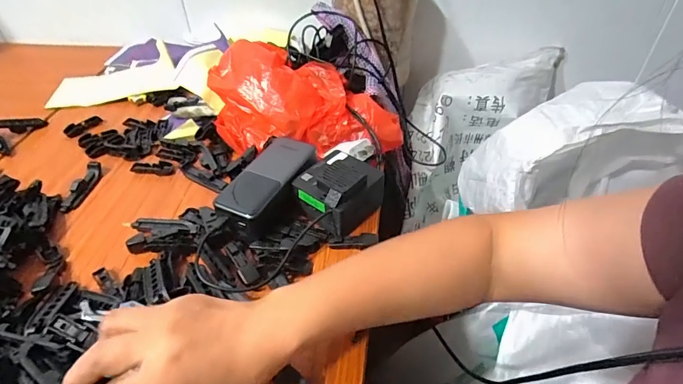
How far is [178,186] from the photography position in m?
0.50

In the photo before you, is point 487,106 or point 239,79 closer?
point 239,79

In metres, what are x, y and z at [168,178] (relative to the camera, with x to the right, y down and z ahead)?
(-0.217, -0.017, 0.512)

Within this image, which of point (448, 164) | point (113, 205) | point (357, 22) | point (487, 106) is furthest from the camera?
point (448, 164)

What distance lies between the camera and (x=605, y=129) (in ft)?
1.46

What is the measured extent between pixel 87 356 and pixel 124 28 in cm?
83.1

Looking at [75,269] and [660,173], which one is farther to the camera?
[660,173]

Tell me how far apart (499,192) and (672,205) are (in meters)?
0.25

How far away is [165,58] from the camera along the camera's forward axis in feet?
2.19

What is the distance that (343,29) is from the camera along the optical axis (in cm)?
58.5

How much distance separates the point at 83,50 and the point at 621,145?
3.154ft

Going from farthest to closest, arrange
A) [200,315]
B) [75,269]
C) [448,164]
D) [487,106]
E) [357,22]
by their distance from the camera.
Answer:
[448,164]
[487,106]
[357,22]
[75,269]
[200,315]

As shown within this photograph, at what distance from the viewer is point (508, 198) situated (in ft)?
1.55

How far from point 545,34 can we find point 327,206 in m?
0.52

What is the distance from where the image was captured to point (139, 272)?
383 millimetres

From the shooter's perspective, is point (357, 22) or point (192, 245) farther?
point (357, 22)

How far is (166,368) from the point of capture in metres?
0.23

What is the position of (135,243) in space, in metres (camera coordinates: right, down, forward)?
(-0.209, 0.052, 0.414)

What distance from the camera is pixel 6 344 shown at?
0.32m

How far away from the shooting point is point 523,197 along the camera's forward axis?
448mm

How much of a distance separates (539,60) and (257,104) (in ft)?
1.62

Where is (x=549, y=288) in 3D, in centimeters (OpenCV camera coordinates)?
(14.9, 6.9, 29.2)

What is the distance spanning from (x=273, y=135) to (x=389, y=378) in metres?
0.42
